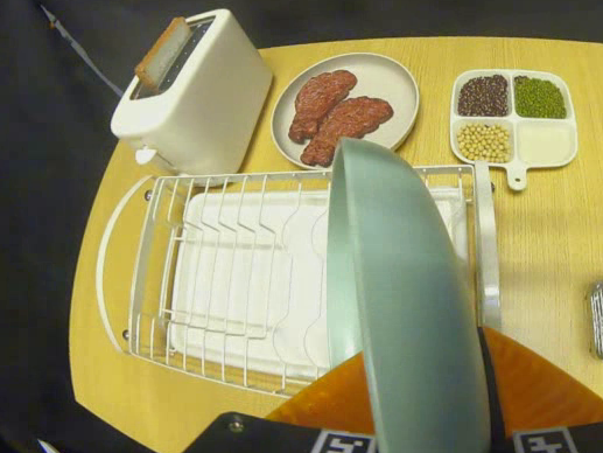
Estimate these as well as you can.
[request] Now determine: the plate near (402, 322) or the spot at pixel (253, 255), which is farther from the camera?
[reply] the spot at pixel (253, 255)
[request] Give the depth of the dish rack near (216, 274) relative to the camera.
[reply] ~47.0 centimetres
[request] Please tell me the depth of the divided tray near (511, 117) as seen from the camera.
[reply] ~38.8 centimetres
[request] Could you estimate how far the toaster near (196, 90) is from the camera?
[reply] ~40.7 centimetres
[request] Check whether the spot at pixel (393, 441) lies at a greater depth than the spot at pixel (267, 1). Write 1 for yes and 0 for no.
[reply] 0
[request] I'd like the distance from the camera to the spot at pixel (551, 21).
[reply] ~45.4 centimetres
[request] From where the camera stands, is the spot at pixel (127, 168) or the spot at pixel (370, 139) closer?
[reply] the spot at pixel (370, 139)
